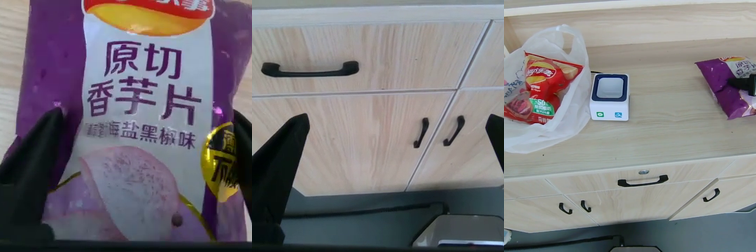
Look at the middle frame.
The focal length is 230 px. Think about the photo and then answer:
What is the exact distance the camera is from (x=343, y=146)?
556 millimetres

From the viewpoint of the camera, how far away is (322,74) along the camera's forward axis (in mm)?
313

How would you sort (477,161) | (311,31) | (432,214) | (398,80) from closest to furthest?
(311,31), (398,80), (477,161), (432,214)

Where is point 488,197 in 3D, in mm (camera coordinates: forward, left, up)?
(1044, -497, -323)

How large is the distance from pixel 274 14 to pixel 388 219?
2.986 feet

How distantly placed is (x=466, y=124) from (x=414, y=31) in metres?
0.277

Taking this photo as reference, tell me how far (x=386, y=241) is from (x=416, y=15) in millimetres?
912

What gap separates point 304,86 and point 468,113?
0.993 feet

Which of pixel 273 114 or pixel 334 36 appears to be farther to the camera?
pixel 273 114

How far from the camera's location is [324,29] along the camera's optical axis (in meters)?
0.271

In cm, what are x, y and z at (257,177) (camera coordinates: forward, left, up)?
(8.7, 4.4, -1.9)

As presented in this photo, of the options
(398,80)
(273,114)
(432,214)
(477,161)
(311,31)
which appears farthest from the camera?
(432,214)

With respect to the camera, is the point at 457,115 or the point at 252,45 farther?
the point at 457,115

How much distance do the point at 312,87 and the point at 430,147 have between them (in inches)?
13.44

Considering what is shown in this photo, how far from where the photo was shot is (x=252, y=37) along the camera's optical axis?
0.278m

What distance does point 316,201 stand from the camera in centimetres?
101.1

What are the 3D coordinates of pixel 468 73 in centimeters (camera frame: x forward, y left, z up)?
(35.1, -13.7, 7.8)

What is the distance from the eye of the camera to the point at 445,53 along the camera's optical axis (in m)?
0.312

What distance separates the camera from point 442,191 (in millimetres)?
1050

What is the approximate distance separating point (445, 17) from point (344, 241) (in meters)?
0.928

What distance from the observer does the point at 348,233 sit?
0.959m

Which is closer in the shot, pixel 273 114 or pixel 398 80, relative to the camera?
pixel 398 80

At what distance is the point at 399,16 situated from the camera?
0.260 metres
